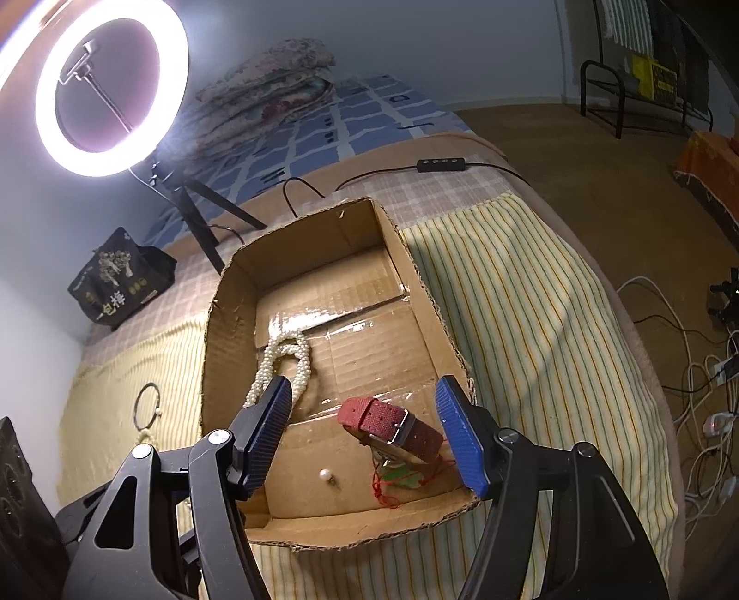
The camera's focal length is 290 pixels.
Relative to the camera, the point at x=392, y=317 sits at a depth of 24cm.
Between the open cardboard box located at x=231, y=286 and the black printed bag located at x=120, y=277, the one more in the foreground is the open cardboard box.
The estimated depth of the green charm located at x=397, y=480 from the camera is 16cm.
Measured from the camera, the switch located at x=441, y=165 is 35cm away.
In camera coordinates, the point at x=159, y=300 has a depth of 42cm.
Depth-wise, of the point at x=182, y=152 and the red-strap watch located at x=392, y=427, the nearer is the red-strap watch located at x=392, y=427.
